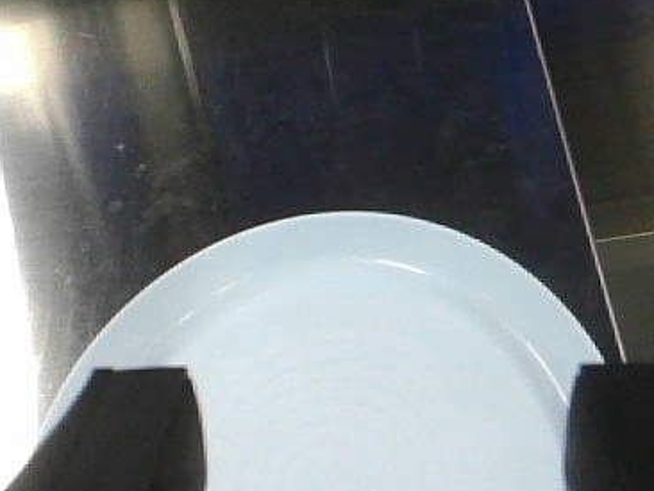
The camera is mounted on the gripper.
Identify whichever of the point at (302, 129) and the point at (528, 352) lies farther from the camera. the point at (302, 129)
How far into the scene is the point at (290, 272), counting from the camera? 31.8 cm
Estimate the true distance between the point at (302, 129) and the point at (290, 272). 7.5 cm
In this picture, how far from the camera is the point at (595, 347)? 26.7 cm
